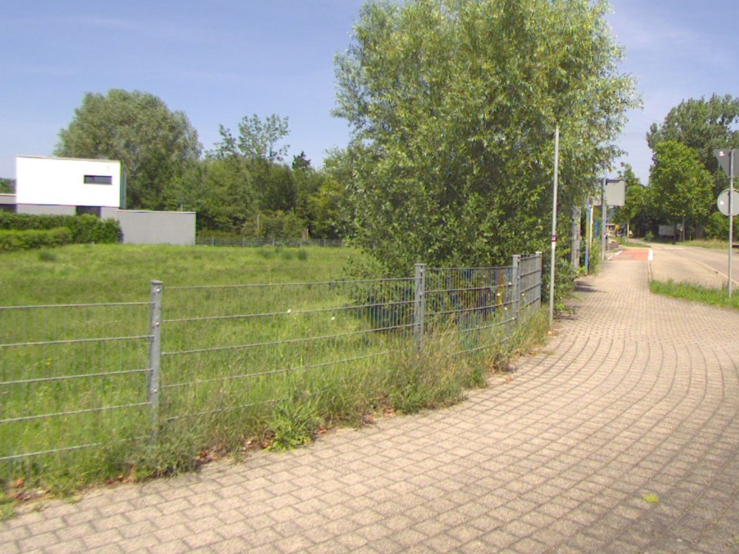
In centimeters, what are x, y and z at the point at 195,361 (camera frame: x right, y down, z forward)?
(-246, 115, 1030)

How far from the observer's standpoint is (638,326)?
33.8 ft

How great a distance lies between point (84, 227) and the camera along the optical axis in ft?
185

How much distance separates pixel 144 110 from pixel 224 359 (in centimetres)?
7606

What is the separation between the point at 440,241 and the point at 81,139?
74037 mm

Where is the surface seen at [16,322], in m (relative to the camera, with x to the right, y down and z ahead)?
(-7.67, 0.94, 16.17)

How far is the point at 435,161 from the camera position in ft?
38.4

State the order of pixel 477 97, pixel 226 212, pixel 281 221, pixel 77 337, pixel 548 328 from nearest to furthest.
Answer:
pixel 548 328 → pixel 477 97 → pixel 77 337 → pixel 281 221 → pixel 226 212

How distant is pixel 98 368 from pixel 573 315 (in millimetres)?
7486

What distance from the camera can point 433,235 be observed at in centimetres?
1117

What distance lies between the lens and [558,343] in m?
8.55

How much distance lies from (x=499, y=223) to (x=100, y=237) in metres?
51.8

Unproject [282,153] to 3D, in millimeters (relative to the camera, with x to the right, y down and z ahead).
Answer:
(-9239, -12886, 74981)

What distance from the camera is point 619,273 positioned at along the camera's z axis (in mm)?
21976

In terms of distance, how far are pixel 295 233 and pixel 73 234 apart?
19961 mm

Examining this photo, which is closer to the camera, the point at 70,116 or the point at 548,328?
the point at 548,328

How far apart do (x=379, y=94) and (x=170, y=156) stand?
70.8 metres

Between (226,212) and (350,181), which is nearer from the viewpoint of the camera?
(350,181)

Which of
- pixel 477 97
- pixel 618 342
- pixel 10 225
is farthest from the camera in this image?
pixel 10 225

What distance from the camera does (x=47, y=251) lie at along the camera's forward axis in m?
46.8

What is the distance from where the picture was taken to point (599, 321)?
1068 cm

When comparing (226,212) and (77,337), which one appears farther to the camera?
(226,212)

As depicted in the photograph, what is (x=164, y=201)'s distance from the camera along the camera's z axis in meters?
76.3
